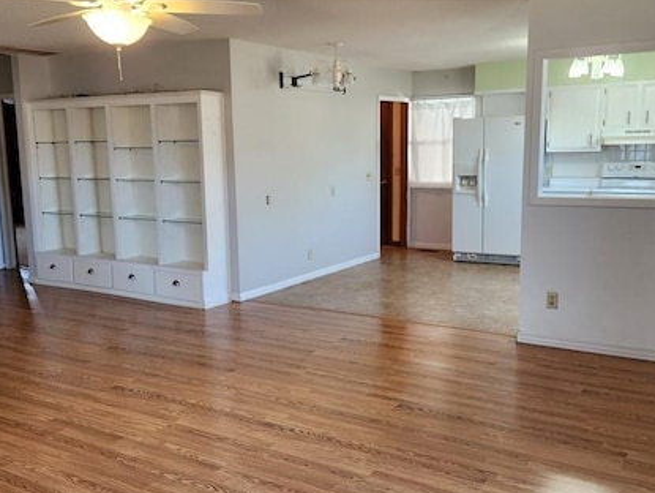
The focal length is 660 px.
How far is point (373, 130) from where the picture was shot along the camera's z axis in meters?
8.16

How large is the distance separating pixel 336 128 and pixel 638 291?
160 inches

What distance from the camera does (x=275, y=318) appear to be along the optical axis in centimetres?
556

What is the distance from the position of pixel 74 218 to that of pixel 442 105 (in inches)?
192

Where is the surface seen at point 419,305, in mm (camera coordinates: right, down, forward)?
(832, 538, 5922)

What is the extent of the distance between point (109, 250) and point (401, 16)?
4.01 metres

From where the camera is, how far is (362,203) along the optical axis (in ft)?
26.4

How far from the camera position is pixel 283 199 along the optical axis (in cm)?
662

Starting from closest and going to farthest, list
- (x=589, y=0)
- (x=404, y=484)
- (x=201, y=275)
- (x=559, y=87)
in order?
1. (x=404, y=484)
2. (x=589, y=0)
3. (x=201, y=275)
4. (x=559, y=87)

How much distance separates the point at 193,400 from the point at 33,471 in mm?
990

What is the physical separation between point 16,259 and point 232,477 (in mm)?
6461

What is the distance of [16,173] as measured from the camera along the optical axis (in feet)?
31.4

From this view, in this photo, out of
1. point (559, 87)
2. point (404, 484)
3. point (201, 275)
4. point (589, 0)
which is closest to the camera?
point (404, 484)

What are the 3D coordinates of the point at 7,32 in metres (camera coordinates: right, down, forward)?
(-2.62, -1.75, 5.47)

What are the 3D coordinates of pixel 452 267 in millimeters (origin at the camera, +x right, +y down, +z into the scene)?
(1483, 256, 7760)

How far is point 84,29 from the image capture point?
5.37 metres

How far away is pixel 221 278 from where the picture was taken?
241 inches

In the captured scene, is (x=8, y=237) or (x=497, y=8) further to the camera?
(x=8, y=237)

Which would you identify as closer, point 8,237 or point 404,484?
point 404,484

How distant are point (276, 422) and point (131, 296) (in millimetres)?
3485

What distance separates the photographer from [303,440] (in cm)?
322

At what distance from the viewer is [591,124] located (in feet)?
22.9

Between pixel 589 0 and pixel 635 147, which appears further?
pixel 635 147
